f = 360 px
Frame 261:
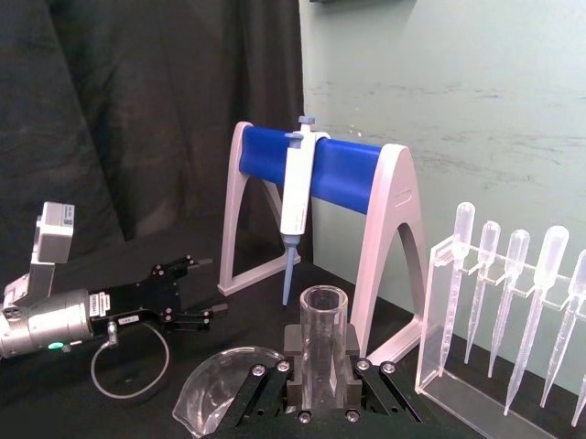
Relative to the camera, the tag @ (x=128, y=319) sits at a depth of 41.0 cm.
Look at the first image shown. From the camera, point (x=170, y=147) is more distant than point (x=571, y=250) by 21.0 cm.
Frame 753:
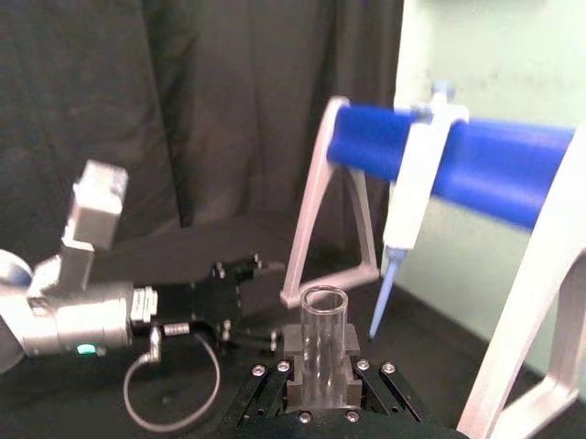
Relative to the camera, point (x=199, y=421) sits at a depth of 34.7 cm.
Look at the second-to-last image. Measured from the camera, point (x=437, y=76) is 69.1 cm away.
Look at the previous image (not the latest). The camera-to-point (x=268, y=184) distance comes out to 60.5 cm.
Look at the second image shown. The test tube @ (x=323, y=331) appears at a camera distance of 13.3 cm.
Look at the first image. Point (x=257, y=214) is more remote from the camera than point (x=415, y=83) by 28.1 cm.
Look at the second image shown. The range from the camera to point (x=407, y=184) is 30.7 cm.
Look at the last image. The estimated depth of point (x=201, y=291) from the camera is 34.3 cm.
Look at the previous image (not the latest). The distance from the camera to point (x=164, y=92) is 78.3 cm.
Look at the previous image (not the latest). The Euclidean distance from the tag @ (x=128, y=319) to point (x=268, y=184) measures 30.0 cm.
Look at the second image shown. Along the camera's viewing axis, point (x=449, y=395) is 38.2 cm out.
